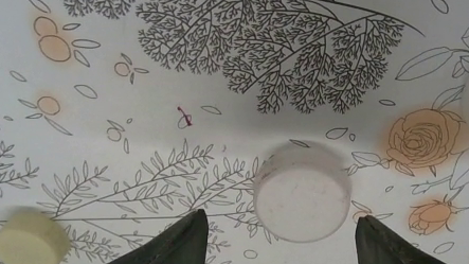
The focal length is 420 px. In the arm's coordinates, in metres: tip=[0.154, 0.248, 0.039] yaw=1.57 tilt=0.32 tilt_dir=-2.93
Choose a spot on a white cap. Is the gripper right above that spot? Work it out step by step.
White cap: pixel (304, 193)
Where the gripper would land: (284, 192)
Offset right in the picture ≈ 0.008 m
Offset up in the picture ≈ 0.000 m
Picture right, in the arm's axes = (cos(yaw), sin(yaw)) = (cos(1.57), sin(1.57)) = (0.001, 1.000)
Picture up, in the arm's axes = (-sin(yaw), cos(yaw)) = (-1.000, 0.001)
Move = offset right · picture right + offset up · picture up = 0.008 · (0.001, 1.000) + 0.000 · (-1.000, 0.001) = (0.000, 0.008) m
New position = tip + move = (0.154, 0.248) + (0.000, 0.008) = (0.154, 0.256) m
Distance to move = √(0.000² + 0.008²) = 0.008 m
Lined up (within 0.02 m)? 0.008 < 0.02, so yes
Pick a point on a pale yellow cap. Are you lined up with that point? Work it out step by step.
Pale yellow cap: pixel (30, 242)
Where the gripper would land: (284, 192)
Offset right in the picture ≈ -0.114 m
Offset up in the picture ≈ -0.031 m
Picture right, in the arm's axes = (cos(yaw), sin(yaw)) = (cos(1.57), sin(1.57)) = (0.001, 1.000)
Picture up, in the arm's axes = (-sin(yaw), cos(yaw)) = (-1.000, 0.001)
Move = offset right · picture right + offset up · picture up = -0.114 · (0.001, 1.000) + (-0.031) · (-1.000, 0.001) = (0.031, -0.114) m
New position = tip + move = (0.154, 0.248) + (0.031, -0.114) = (0.185, 0.134) m
Distance to move = √(0.031² + (-0.114)²) = 0.118 m
Lined up (within 0.02 m)? 0.118 ≥ 0.02, so no
